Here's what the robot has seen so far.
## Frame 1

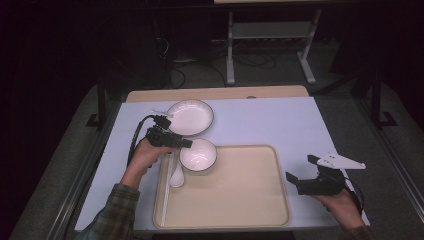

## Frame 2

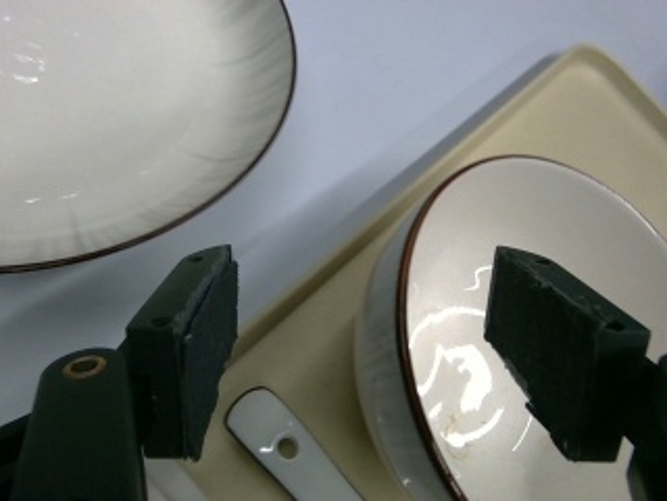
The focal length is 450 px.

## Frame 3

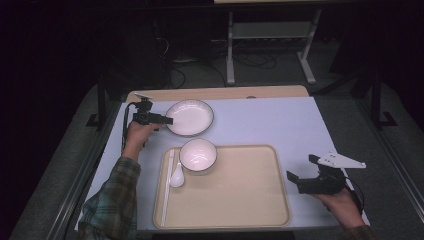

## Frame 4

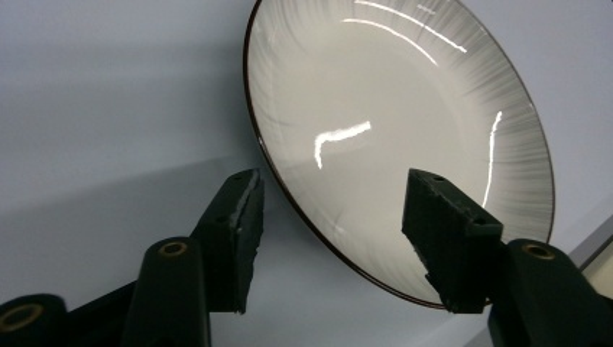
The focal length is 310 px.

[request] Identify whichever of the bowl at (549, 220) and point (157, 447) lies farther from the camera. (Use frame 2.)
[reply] The bowl at (549, 220)
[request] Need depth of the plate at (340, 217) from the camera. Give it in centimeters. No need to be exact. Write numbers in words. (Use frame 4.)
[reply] Fourteen centimetres
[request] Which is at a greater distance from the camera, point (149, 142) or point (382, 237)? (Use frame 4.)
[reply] Point (382, 237)
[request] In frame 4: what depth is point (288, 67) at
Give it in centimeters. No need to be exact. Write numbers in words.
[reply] Fifteen centimetres
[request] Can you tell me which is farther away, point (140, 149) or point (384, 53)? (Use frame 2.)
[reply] Point (384, 53)
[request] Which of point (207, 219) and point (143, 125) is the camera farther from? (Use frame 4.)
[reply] Point (143, 125)
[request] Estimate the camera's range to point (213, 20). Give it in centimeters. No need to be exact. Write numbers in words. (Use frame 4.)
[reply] Fifteen centimetres
